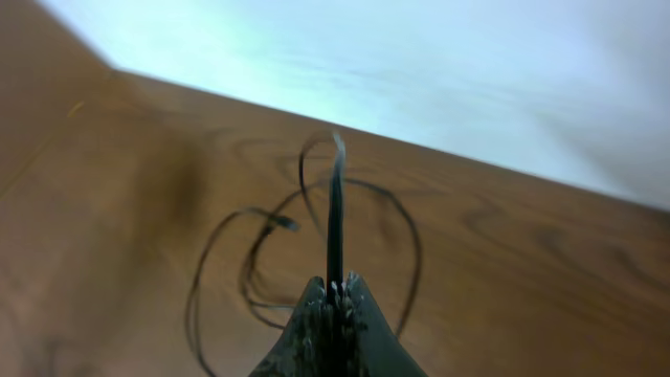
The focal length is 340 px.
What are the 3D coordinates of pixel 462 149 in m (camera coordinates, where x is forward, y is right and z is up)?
(0.504, 0.194, 0.056)

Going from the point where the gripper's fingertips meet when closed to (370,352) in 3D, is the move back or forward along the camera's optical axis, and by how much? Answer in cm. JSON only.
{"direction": "back", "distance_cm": 3.8}

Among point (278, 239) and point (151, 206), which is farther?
point (151, 206)

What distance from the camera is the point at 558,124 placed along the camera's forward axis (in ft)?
1.234

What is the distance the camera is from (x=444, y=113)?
1.493 ft

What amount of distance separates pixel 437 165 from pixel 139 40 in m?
0.697

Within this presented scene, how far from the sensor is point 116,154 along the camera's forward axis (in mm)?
810

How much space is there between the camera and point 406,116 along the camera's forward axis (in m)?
0.503

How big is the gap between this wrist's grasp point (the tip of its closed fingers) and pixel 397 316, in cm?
38.2

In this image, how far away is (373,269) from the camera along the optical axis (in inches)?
18.99

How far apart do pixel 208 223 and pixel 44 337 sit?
37.0cm

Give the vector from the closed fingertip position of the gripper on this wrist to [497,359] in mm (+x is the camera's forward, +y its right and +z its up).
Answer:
(292, 191, -163)

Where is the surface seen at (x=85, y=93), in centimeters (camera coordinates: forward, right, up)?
(94.9, -69.5, 26.3)

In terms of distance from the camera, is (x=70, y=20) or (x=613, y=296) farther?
(x=70, y=20)

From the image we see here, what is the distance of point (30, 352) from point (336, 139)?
677 mm

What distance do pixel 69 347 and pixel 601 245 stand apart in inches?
32.82

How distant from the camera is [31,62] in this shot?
83.5 cm

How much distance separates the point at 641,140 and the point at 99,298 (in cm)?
83.2

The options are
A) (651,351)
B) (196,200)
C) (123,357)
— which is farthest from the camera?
(196,200)

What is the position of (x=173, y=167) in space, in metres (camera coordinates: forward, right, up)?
(0.722, -0.338, 0.043)

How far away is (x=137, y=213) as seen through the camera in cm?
69.3

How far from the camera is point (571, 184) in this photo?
0.448 m

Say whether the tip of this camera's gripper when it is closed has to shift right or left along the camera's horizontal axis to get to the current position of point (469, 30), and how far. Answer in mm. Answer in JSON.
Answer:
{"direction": "right", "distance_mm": 135}

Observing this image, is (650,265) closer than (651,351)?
No

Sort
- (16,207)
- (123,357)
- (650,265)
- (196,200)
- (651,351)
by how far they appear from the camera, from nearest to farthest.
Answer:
(651,351) < (650,265) < (123,357) < (196,200) < (16,207)

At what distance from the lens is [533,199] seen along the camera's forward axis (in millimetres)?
456

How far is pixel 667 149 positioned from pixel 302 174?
18.54 inches
